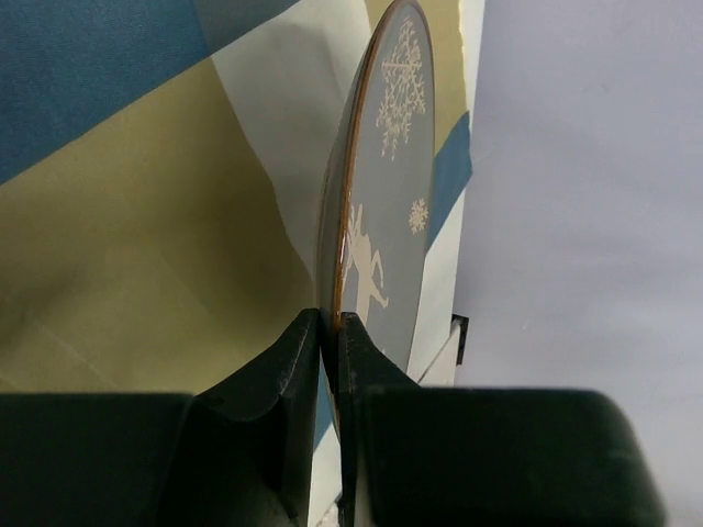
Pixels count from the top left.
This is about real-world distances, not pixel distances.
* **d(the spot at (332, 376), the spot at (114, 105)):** 123 mm
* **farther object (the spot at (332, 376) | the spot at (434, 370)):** the spot at (434, 370)
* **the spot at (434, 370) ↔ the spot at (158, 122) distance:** 562 mm
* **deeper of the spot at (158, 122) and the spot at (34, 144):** the spot at (158, 122)
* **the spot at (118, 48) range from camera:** 150 mm
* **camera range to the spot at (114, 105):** 154 mm
